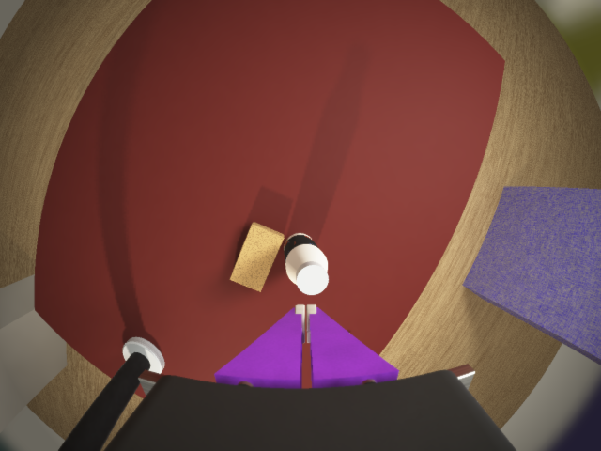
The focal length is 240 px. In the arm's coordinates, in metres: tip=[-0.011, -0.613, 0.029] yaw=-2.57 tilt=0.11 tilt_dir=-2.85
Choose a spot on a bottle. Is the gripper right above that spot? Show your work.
Bottle: at (310, 270)
Where the gripper would land: (292, 258)
Gap right in the image ≈ 0.014 m
Gap up in the image ≈ -0.003 m
Image right, in the arm's axes = (cos(yaw), sin(yaw)) = (cos(-2.57), sin(-2.57)) = (-0.841, -0.541)
Image up, in the arm's axes = (-sin(yaw), cos(yaw)) = (0.541, -0.841)
Move = gap right * image right + gap up * image up = 0.014 * (-0.841, -0.541) + (-0.003) * (0.541, -0.841) = (-0.013, -0.005) m
New position = tip + move = (-0.011, -0.613) + (-0.013, -0.005) = (-0.024, -0.618) m
Length of the move = sqrt((-0.013)^2 + (-0.005)^2) = 0.014 m
Lined up (within 0.02 m)? 0.014 < 0.02, so yes
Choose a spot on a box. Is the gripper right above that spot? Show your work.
Box: at (256, 256)
Where the gripper would land: (292, 258)
Gap right in the image ≈ -0.045 m
Gap up in the image ≈ -0.016 m
Image right, in the arm's axes = (cos(yaw), sin(yaw)) = (cos(-2.57), sin(-2.57)) = (-0.841, -0.541)
Image up, in the arm's axes = (-sin(yaw), cos(yaw)) = (0.541, -0.841)
Move = gap right * image right + gap up * image up = -0.045 * (-0.841, -0.541) + (-0.016) * (0.541, -0.841) = (0.029, 0.038) m
New position = tip + move = (-0.011, -0.613) + (0.029, 0.038) = (0.018, -0.575) m
Length of the move = sqrt(0.029^2 + 0.038^2) = 0.048 m
Lined up (within 0.02 m)? 0.048 >= 0.02, so no
